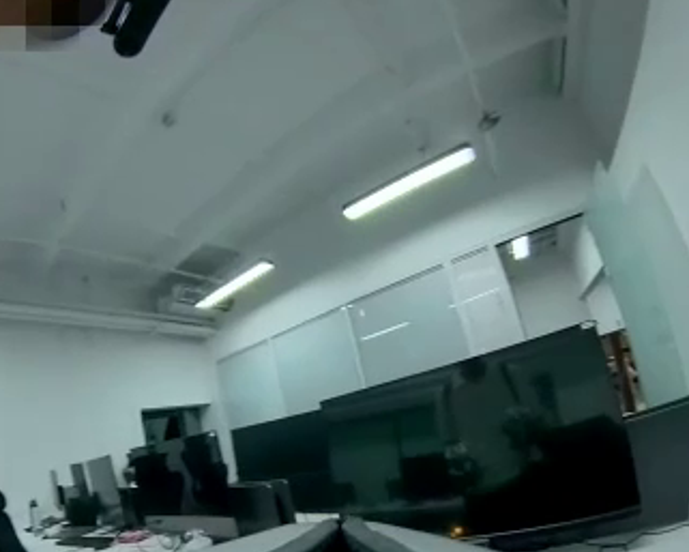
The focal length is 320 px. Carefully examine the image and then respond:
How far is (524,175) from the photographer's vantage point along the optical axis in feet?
9.75

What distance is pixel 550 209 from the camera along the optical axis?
2.79 metres

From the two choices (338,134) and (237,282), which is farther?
(237,282)

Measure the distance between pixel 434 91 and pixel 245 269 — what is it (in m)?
2.45

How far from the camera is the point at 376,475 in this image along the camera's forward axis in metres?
0.59

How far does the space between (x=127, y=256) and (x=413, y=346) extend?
3.42 metres

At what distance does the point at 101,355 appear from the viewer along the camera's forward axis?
3230 millimetres

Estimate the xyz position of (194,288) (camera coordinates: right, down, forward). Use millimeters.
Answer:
(-1953, 109, 4061)

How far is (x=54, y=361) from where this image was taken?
8.943 ft

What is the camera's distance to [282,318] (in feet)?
13.00

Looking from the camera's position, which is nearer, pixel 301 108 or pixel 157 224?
pixel 301 108

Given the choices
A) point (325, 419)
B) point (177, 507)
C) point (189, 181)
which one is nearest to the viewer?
point (325, 419)

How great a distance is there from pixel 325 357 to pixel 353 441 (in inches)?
116.36

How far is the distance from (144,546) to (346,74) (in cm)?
327.5

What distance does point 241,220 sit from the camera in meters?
3.76

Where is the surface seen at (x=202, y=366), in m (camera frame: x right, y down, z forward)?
(-2.130, 1.272, 4.478)

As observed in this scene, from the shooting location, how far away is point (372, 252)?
357.0 cm

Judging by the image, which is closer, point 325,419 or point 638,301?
point 325,419

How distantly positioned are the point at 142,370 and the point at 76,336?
0.93 m

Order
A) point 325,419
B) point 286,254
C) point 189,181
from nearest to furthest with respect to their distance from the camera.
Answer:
point 325,419
point 189,181
point 286,254

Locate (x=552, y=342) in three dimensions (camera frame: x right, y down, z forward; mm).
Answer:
(384, 105, 529)

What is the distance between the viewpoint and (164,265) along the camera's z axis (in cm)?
365.7

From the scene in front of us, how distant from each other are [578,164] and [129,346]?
532.1cm
